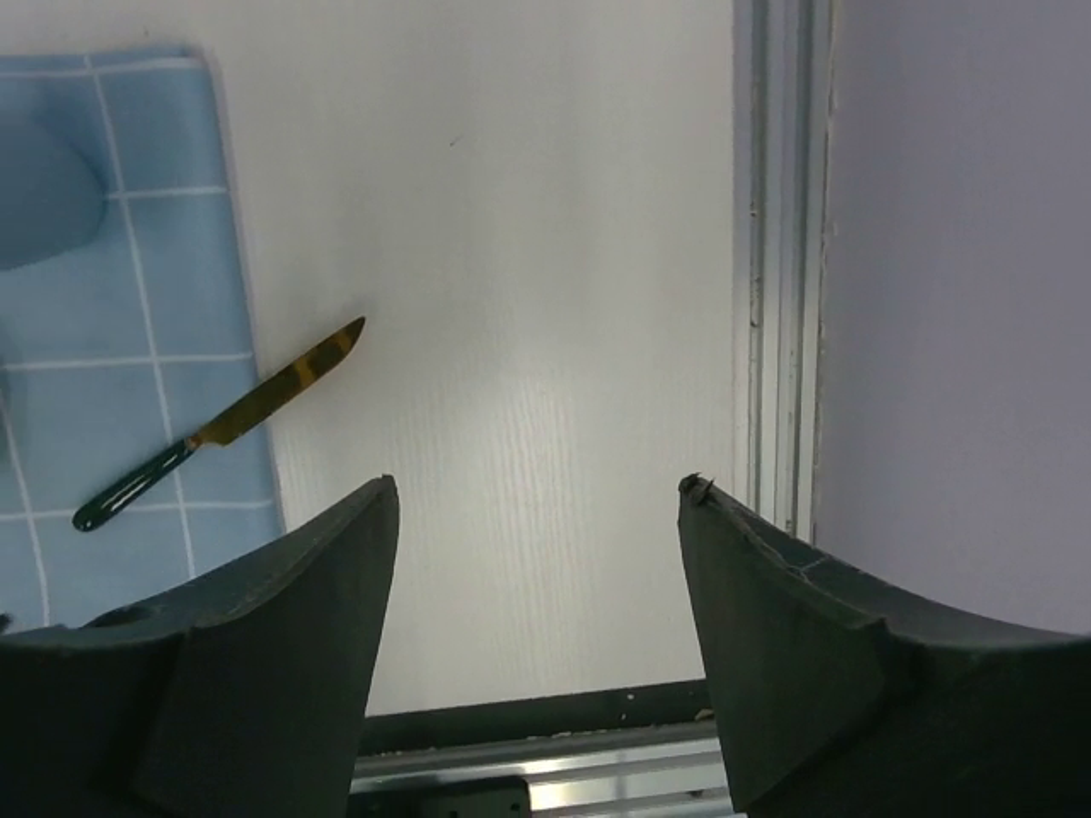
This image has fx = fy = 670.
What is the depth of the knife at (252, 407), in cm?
36.9
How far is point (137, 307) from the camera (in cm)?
34.0
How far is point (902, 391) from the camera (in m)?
0.354
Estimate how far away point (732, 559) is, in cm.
10.7
